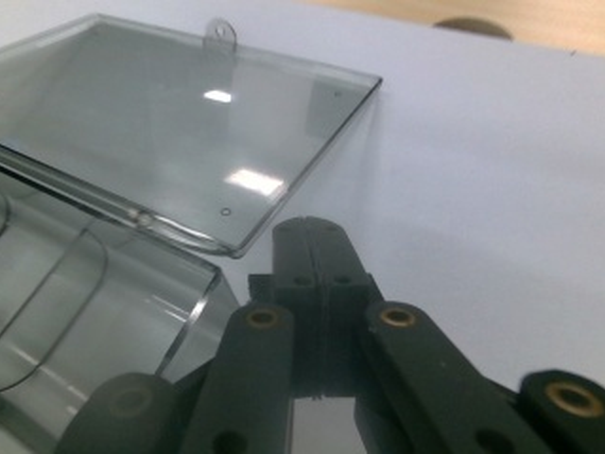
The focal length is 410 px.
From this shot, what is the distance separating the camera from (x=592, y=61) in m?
0.194

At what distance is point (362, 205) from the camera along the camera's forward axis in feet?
0.537

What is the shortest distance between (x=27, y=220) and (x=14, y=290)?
3.3 cm

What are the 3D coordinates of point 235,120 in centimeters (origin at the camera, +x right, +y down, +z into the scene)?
(-3.2, -5.0, 19.1)

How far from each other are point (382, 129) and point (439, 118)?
0.025 m

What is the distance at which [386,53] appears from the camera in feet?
0.679

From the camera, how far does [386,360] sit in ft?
0.206

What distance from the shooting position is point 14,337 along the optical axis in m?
0.143

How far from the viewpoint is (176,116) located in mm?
195

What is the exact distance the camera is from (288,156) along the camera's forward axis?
0.178m

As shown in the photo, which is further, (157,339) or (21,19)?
(21,19)

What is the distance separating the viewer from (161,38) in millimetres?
227

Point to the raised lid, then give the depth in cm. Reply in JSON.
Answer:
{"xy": [142, 127], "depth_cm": 19.3}

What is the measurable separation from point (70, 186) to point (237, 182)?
0.068 m

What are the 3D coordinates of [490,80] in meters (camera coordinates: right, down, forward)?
(0.085, -0.066, 0.193)

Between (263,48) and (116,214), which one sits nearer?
(116,214)

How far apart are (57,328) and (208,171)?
86 millimetres

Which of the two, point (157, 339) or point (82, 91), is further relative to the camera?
point (82, 91)
